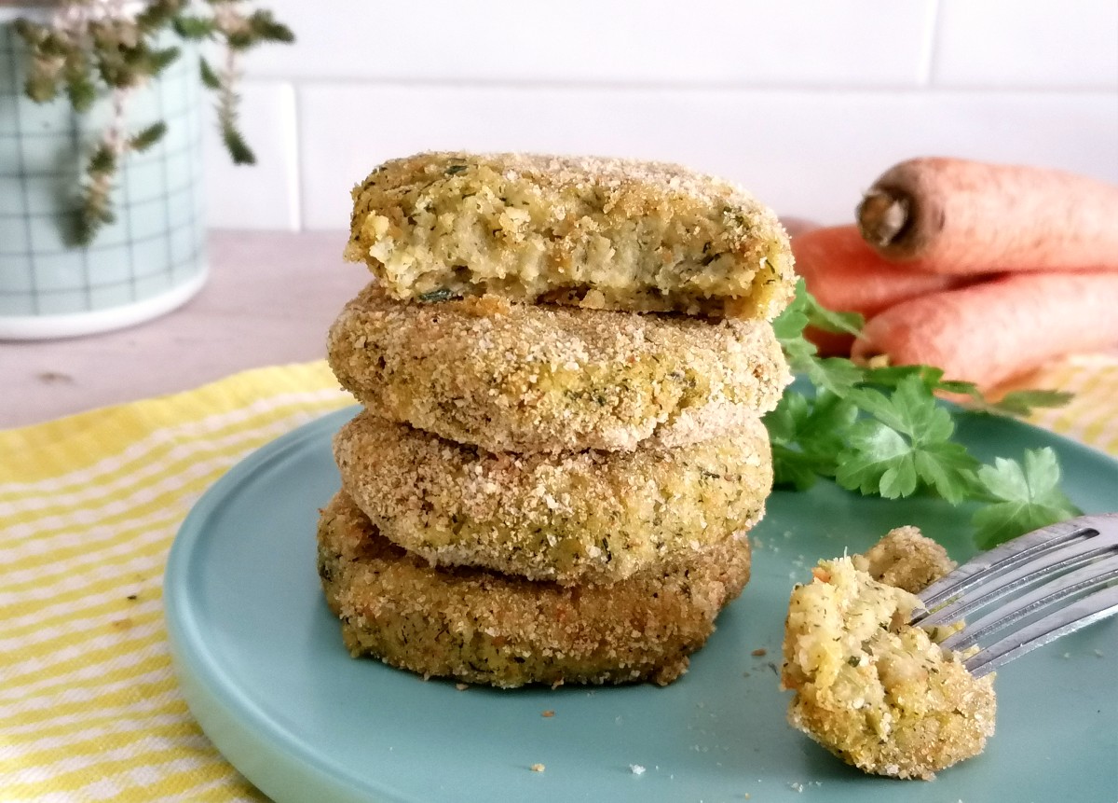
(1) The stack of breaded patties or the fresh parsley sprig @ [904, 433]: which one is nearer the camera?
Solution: The stack of breaded patties
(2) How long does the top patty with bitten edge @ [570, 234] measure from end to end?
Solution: 7.1 cm
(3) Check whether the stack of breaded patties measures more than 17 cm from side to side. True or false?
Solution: False
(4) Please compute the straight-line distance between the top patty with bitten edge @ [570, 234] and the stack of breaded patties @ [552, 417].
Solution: 3.1 cm
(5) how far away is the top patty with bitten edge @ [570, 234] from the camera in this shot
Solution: 27.7 cm
